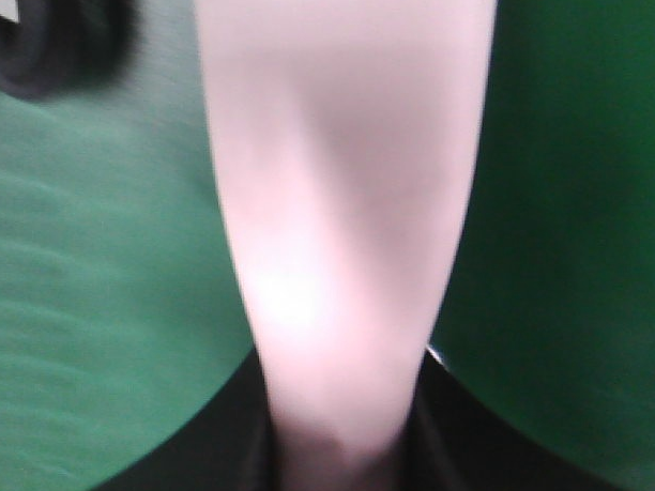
please estimate depth for the spot at [303, 221]
1: 79 millimetres
2: 44 millimetres
3: 248 millimetres
4: 140 millimetres
Answer: 1: 79 millimetres
Find the depth of the spot at [51, 333].
1: 101 millimetres
2: 57 millimetres
3: 32 millimetres
4: 180 millimetres
Answer: 4: 180 millimetres
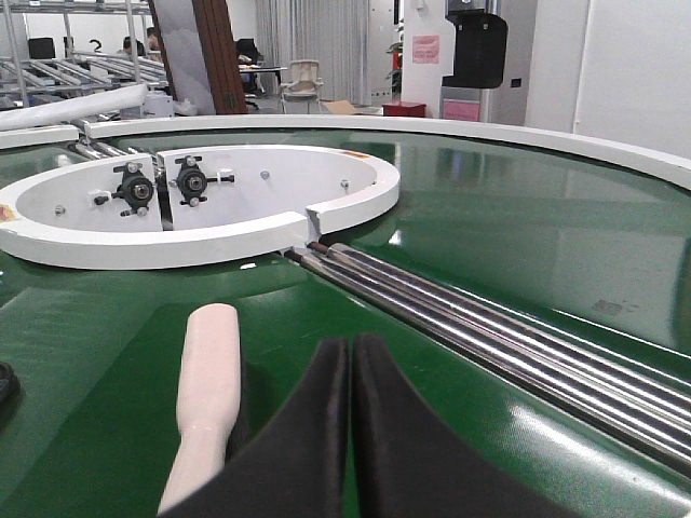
please estimate depth for the spot at [470, 407]
1: 104 millimetres
2: 390 millimetres
3: 201 millimetres
4: 54 millimetres
Answer: 2: 390 millimetres
Find the depth of the spot at [193, 25].
1: 2002 millimetres
2: 2826 millimetres
3: 1419 millimetres
4: 3987 millimetres
Answer: 1: 2002 millimetres
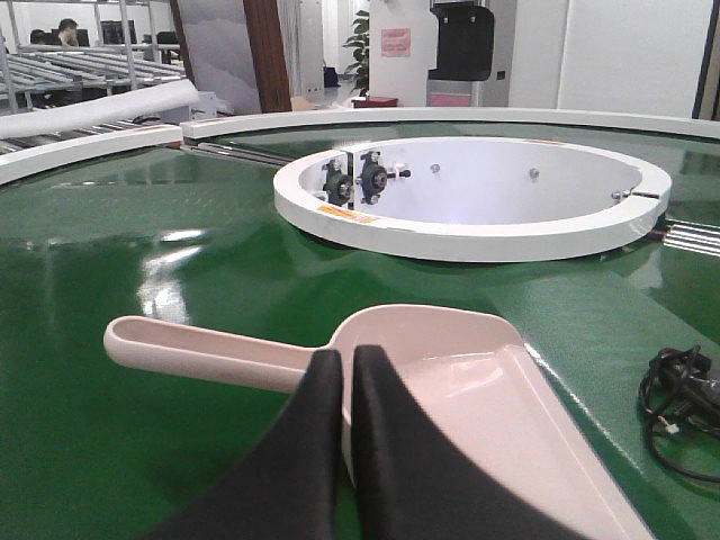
please estimate depth for the spot at [316, 188]
1: 627 millimetres
2: 974 millimetres
Answer: 2: 974 millimetres
Find the depth of the spot at [181, 179].
1: 1029 millimetres
2: 508 millimetres
Answer: 1: 1029 millimetres
